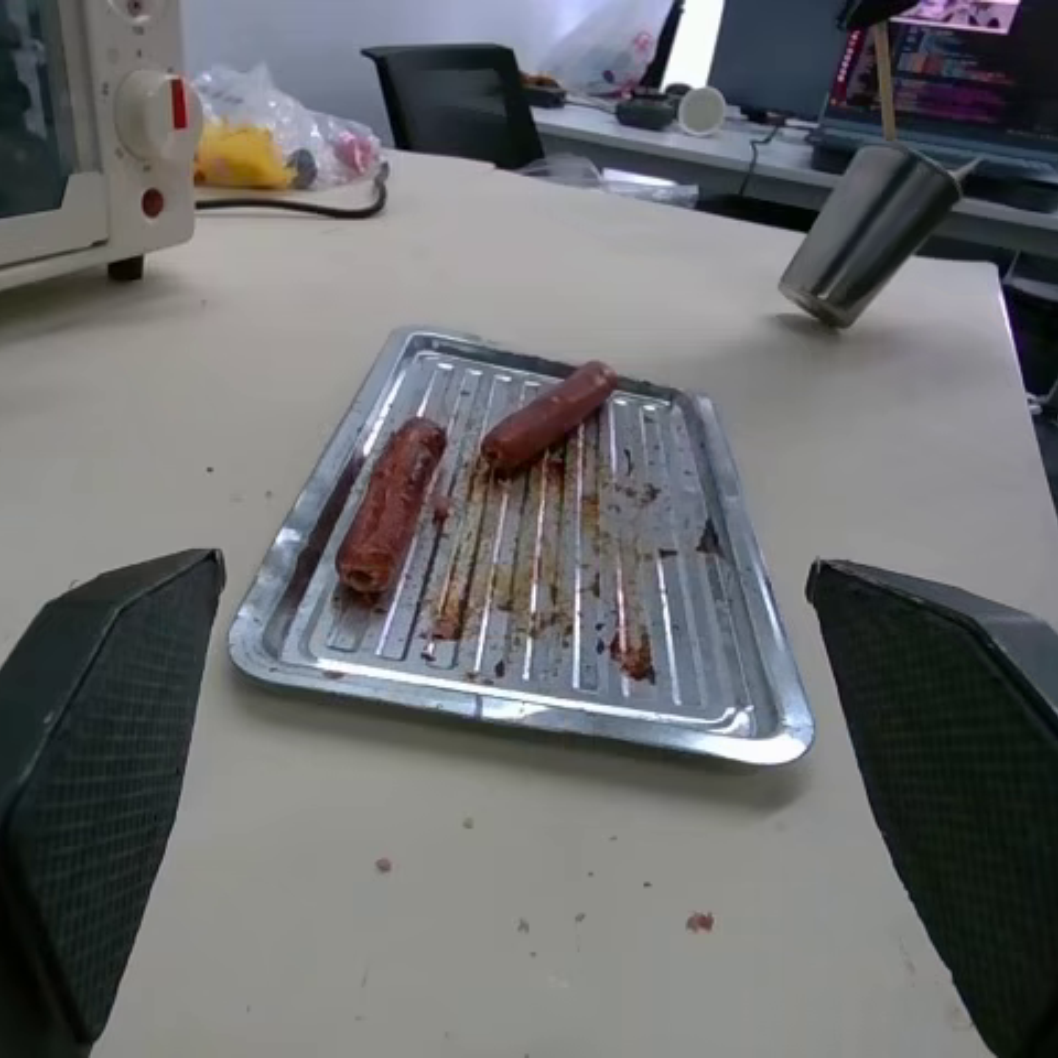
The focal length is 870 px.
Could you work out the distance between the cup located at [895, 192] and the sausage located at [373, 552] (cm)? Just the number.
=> 39.8
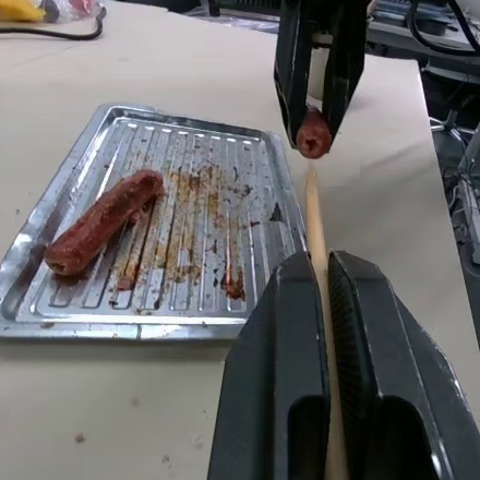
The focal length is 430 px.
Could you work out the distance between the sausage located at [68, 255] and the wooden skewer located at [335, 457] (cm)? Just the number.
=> 16.6
